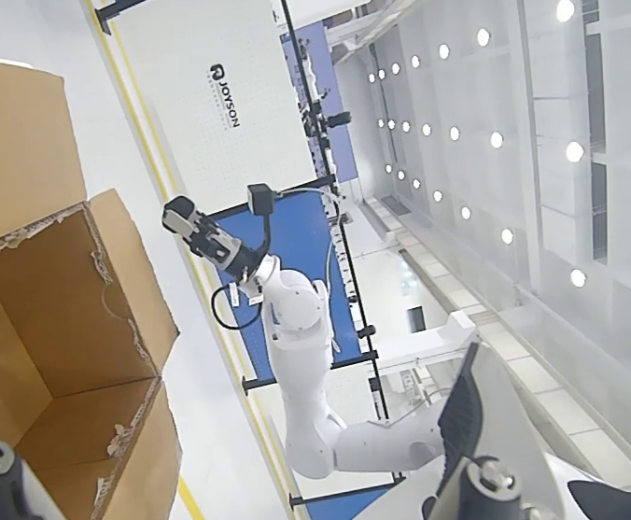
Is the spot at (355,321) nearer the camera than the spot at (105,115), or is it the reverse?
the spot at (105,115)
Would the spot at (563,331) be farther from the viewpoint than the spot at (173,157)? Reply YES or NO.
YES
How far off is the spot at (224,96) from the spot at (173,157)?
approximately 0.52 metres
